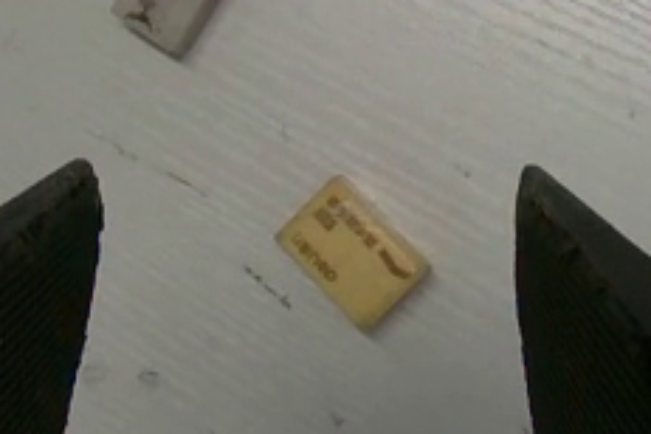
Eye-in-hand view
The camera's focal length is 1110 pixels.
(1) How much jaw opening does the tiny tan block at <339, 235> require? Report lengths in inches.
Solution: about 0.8 inches
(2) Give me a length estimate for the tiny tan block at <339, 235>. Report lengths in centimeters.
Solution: about 3.2 centimeters
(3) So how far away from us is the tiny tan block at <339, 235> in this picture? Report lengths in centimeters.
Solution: about 26.9 centimeters
